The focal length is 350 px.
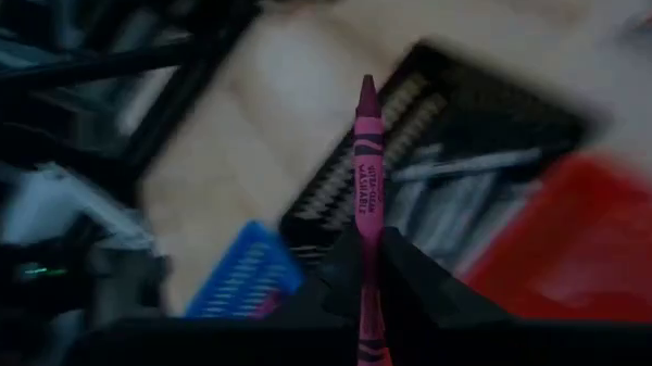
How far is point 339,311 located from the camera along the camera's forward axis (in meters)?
0.059

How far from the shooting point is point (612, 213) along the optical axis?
0.156m

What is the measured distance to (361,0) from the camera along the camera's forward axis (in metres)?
0.328

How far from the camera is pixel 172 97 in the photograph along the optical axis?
489mm

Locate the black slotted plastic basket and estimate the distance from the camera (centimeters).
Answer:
(463, 124), 22.7 centimeters

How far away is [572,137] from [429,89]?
8.6 cm

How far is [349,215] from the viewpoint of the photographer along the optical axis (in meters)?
0.251

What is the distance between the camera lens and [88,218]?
21.00 inches

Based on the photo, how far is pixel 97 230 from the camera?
20.37 inches

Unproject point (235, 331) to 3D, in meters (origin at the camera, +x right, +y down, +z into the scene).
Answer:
(-0.009, 0.015, 0.035)

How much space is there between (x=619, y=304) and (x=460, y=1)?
22.0 cm

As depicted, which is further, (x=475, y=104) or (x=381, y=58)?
(x=381, y=58)

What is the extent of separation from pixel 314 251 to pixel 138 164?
36.9 centimetres

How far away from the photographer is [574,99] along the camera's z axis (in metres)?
0.192

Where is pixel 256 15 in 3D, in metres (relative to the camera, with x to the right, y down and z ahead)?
(-0.086, -0.209, 0.441)

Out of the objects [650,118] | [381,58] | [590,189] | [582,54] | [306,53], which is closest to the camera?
[590,189]

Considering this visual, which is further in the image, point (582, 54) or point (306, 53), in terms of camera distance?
point (306, 53)

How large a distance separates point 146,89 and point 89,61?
20.1cm

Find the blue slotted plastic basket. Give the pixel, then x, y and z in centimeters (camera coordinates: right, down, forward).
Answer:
(241, 276), at (-6.2, 6.9, 26.5)

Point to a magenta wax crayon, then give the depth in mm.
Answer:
(365, 168), 99 mm
